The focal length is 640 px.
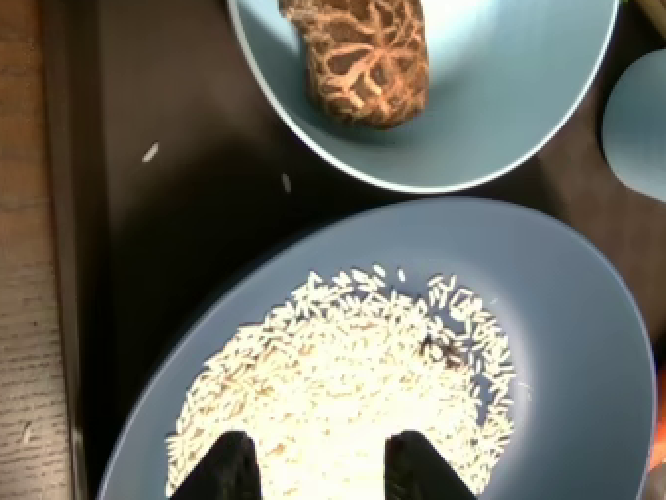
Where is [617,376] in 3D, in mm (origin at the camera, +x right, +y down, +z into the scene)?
(107, 48, 243)

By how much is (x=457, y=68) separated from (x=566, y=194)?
0.081 m

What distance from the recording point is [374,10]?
18.2 cm

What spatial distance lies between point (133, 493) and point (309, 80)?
0.133 m

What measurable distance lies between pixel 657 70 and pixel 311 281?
0.494 feet

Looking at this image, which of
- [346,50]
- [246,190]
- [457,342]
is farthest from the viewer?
[457,342]

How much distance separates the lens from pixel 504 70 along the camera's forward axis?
0.684 feet

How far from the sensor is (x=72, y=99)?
182 millimetres

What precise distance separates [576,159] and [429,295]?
0.084 metres

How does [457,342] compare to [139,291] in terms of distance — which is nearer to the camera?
[139,291]

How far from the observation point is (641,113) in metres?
0.236

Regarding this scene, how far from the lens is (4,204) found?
0.600 ft

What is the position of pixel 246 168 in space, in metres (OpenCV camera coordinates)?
(-0.028, -0.026, 0.207)

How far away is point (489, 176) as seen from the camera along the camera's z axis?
0.616 ft

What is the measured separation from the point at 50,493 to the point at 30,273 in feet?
0.245

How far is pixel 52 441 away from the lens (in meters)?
0.205

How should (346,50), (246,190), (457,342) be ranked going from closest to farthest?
(346,50) < (246,190) < (457,342)

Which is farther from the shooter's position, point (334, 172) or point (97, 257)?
point (334, 172)

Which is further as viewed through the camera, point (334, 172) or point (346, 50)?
point (334, 172)

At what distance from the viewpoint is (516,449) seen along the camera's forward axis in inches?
10.87

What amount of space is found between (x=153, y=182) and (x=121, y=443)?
0.078 meters

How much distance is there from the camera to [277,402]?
0.752 feet

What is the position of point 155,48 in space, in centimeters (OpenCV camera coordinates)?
(-5.3, -5.9, 18.7)
